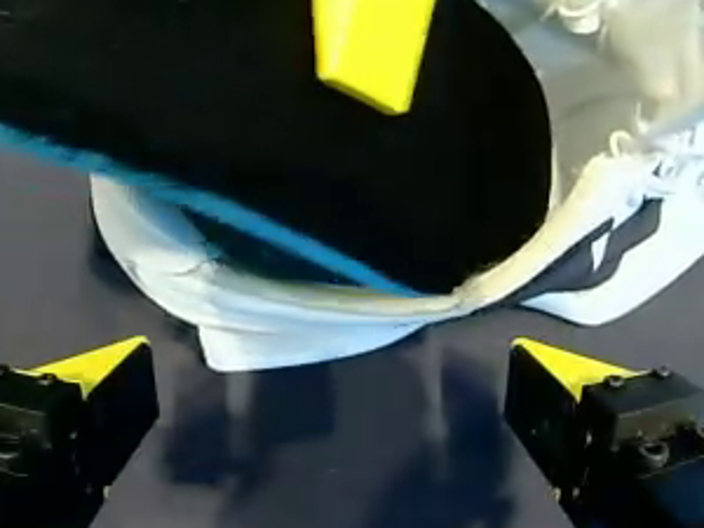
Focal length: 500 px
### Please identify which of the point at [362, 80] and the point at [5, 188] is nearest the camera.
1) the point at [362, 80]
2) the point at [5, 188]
1

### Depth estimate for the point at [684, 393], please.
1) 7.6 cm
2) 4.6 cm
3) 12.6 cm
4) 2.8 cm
1

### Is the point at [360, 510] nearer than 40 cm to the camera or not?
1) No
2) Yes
2

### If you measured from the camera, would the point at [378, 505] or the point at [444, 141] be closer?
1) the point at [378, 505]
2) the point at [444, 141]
2

